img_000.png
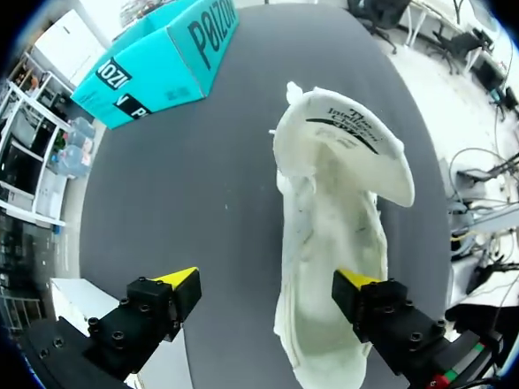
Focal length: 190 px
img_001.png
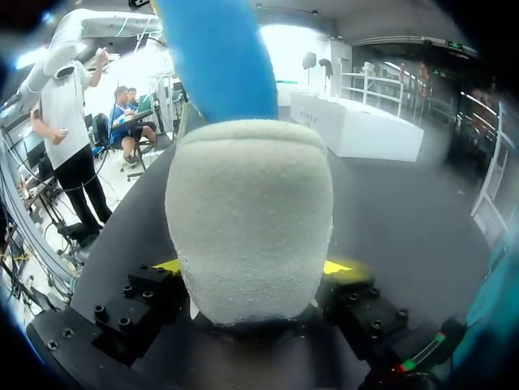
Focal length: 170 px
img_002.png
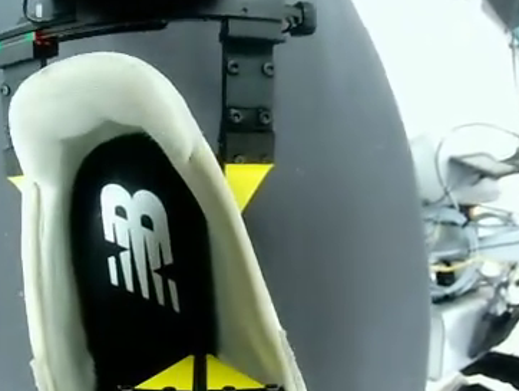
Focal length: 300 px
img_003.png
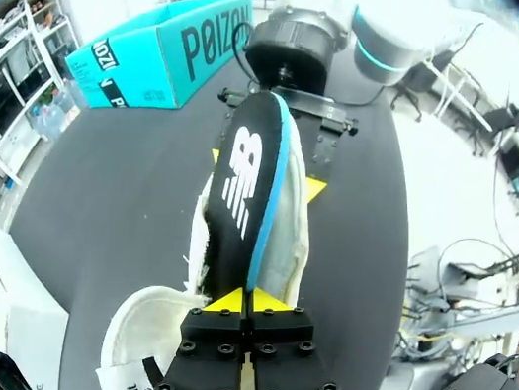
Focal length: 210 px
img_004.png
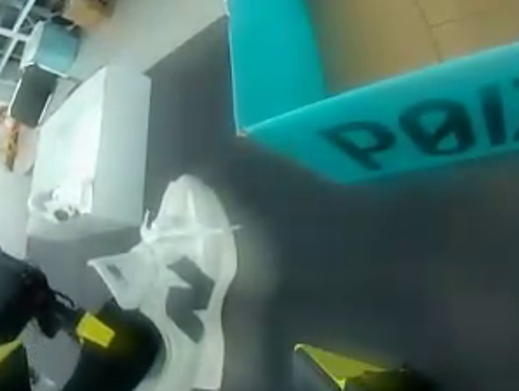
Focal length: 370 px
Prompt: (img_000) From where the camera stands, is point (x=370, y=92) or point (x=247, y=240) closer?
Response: Point (x=247, y=240).

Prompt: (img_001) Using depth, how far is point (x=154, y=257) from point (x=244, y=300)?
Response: 12.2cm.

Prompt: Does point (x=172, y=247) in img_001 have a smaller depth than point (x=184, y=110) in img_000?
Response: Yes.

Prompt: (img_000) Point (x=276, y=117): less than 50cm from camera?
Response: Yes.

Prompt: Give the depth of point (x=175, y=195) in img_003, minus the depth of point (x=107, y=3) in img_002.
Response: 15.7cm.

